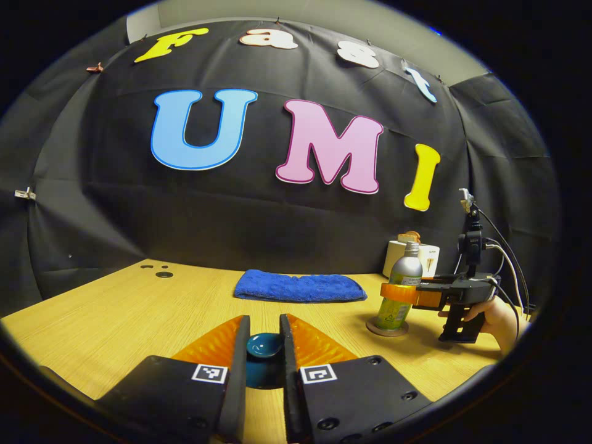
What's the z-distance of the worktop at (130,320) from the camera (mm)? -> 203
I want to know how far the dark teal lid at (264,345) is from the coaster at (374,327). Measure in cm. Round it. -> 31
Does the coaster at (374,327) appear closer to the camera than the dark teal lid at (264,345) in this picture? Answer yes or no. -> No
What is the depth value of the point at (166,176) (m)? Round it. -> 0.48
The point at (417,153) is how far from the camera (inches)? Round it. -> 26
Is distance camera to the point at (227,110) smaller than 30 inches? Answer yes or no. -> Yes
